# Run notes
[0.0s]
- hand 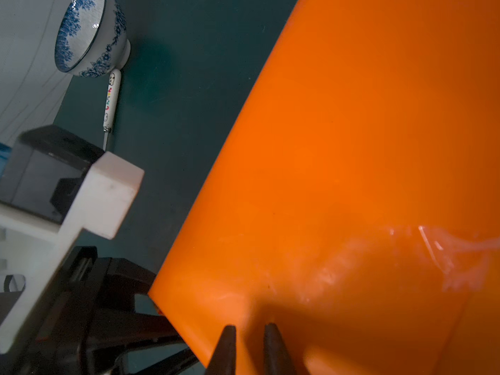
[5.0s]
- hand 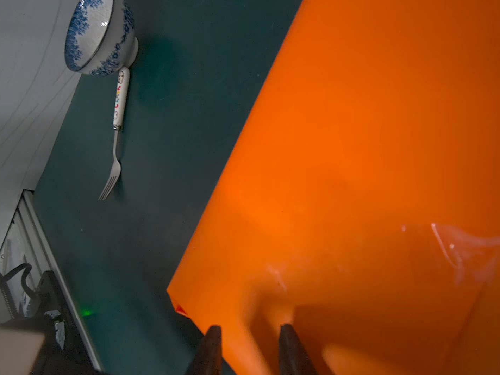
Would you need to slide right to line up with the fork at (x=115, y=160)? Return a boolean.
False
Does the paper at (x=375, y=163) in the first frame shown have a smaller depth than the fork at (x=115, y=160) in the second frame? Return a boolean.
True
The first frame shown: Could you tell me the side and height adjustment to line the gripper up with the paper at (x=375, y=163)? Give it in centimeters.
right by 4.8, up by 6.0
